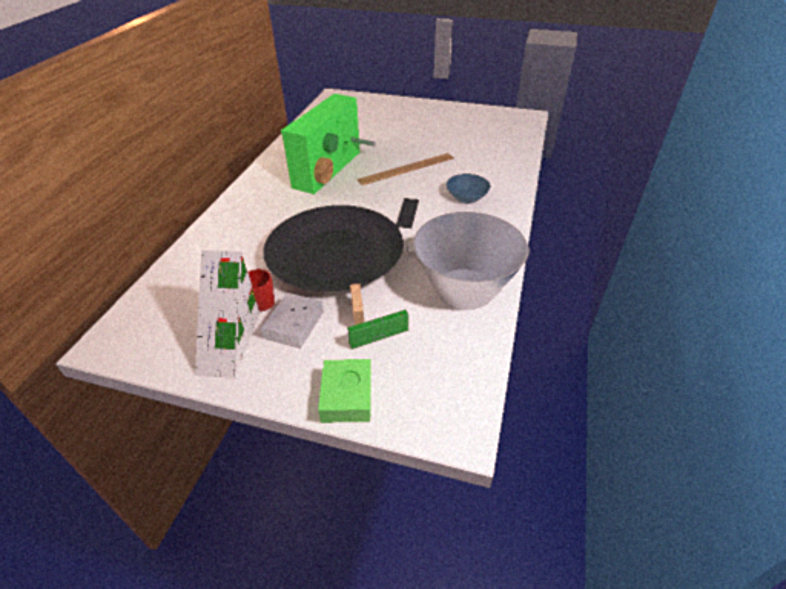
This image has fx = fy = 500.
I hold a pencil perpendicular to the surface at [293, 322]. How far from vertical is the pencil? 0°.
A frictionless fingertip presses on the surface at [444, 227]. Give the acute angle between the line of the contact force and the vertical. 69°.
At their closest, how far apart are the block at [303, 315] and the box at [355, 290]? 4.3 centimetres.
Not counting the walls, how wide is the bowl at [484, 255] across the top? 15.8 centimetres.
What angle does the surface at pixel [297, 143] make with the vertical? 1°.
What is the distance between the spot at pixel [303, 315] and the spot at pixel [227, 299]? 10.5 centimetres.
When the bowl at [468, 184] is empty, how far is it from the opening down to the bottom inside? 2.3 centimetres.
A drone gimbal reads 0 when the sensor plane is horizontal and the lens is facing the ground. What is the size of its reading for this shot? 46°.
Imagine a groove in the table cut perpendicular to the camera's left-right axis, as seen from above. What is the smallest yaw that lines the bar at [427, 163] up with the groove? 62°.
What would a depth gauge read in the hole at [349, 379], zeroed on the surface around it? 0.4 centimetres.
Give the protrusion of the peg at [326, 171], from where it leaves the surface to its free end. 1.4 centimetres.
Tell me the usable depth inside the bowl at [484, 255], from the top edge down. 8.6 centimetres.
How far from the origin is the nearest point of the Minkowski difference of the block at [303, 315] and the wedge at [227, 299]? 2.0 centimetres.
